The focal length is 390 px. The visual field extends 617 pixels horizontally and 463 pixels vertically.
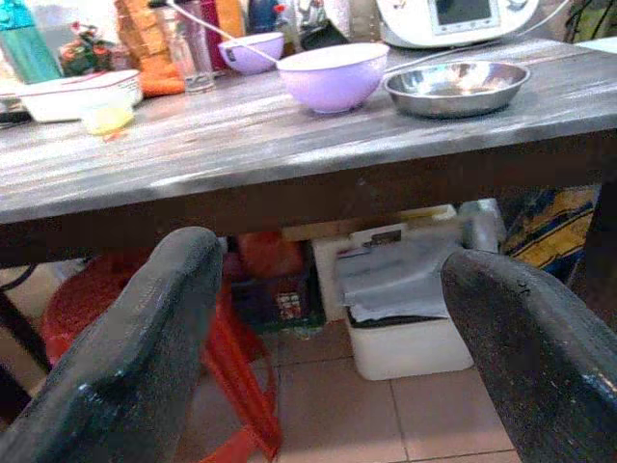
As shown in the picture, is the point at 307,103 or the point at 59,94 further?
the point at 59,94

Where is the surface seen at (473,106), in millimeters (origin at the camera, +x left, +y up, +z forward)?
(-169, 127, 410)

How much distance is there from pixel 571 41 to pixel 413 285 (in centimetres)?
71.2

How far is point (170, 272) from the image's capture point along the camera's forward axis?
75 millimetres

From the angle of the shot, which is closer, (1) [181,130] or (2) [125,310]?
(2) [125,310]

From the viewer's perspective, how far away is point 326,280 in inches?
42.12

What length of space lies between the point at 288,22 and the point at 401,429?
3.196 feet

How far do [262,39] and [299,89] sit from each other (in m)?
0.47

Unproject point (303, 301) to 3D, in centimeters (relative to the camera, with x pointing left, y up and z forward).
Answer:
(2.7, -21.3, 114.7)

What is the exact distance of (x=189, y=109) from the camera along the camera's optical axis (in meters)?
0.66

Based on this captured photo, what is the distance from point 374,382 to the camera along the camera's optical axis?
100.7 cm

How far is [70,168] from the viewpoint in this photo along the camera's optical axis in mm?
492

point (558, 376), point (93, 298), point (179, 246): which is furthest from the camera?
point (93, 298)

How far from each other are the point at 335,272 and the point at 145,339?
2.964 feet

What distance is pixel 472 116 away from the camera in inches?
16.70

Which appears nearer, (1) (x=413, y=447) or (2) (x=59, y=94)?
(2) (x=59, y=94)

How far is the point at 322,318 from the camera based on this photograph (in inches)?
46.32

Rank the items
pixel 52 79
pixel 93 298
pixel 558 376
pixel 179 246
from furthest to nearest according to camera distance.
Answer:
pixel 52 79 > pixel 93 298 > pixel 179 246 > pixel 558 376

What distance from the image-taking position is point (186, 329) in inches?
3.02

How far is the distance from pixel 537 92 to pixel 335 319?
0.86m

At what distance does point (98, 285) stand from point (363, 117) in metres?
0.56

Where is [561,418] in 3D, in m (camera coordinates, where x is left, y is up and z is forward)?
(-0.040, -0.031, 0.063)

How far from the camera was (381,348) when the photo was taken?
924mm
